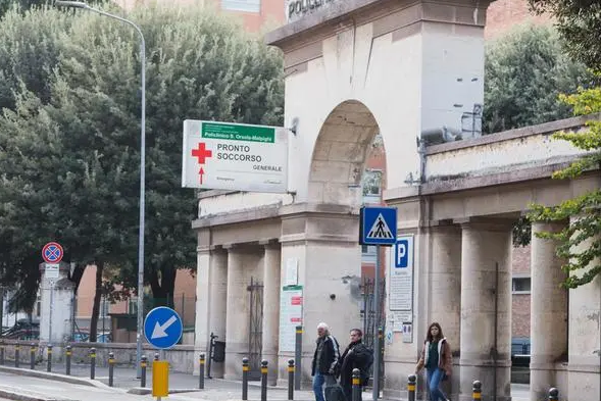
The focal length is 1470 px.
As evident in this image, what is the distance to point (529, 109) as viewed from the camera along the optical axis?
4509cm

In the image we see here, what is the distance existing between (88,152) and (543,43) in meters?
14.7

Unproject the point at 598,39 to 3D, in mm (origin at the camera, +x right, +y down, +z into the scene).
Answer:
(3347, -1813, 16706)

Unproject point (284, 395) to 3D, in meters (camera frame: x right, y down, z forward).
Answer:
(-0.33, 3.96, 30.03)

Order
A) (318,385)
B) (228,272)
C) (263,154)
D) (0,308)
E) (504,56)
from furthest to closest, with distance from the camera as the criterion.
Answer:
(0,308) → (504,56) → (228,272) → (263,154) → (318,385)

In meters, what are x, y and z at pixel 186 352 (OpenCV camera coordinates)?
(-3.23, 4.30, 41.65)

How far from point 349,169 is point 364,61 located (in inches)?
137

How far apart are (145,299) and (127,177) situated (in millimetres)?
26517

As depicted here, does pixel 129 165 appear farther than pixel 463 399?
Yes

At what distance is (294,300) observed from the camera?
110 ft

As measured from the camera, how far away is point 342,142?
33271 millimetres

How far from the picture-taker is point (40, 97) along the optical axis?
47292 mm

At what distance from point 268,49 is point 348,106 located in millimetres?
15500

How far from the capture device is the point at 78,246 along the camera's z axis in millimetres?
45376

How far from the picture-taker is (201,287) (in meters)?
40.0

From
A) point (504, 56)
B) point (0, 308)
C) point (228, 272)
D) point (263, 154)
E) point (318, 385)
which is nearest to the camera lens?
point (318, 385)

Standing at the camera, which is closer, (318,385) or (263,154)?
(318,385)

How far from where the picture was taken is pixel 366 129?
33.5 metres

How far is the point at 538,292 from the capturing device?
1001 inches

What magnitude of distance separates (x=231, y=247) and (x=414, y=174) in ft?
34.5

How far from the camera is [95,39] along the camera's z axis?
1788 inches

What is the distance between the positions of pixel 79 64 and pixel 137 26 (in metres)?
2.41
